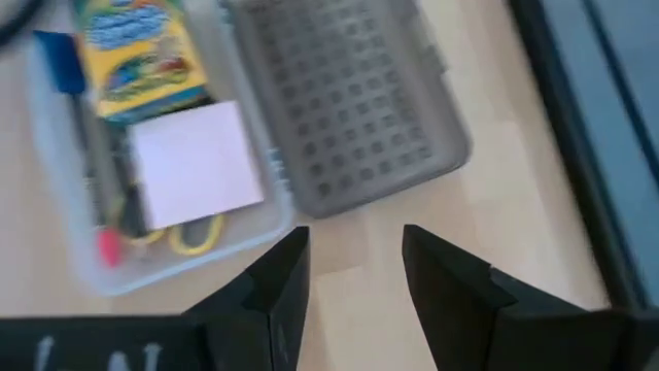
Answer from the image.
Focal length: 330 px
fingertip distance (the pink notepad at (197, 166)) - 6.7 inches
